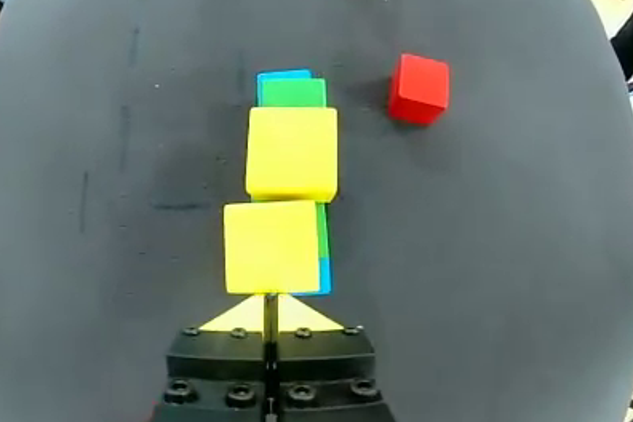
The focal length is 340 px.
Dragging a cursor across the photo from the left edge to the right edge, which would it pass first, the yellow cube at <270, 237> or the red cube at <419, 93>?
the yellow cube
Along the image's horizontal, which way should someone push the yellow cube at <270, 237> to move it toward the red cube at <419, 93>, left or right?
right
